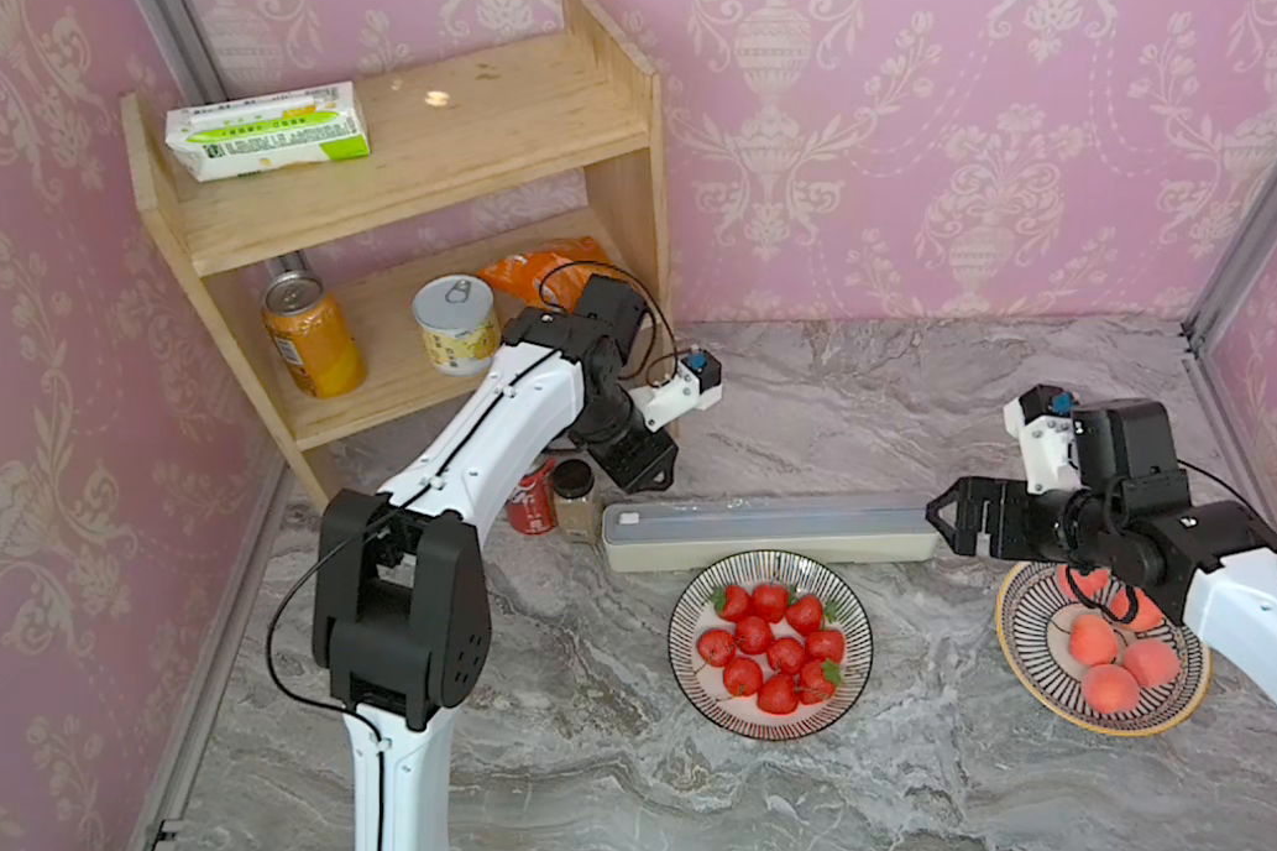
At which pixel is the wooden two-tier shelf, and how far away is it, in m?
(369, 254), 1.170 m
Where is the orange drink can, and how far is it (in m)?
(310, 330), 0.801 m
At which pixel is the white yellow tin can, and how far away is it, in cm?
(455, 316), 86.4 cm
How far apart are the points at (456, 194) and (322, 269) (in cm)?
54.2
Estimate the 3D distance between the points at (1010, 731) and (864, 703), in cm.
14.1
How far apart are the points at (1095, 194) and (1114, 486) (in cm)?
58.0
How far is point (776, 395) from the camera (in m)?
1.165
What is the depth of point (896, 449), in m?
1.104
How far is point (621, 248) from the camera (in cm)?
99.8
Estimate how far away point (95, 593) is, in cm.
82.8
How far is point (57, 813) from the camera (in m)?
0.785
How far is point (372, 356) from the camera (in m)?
0.918
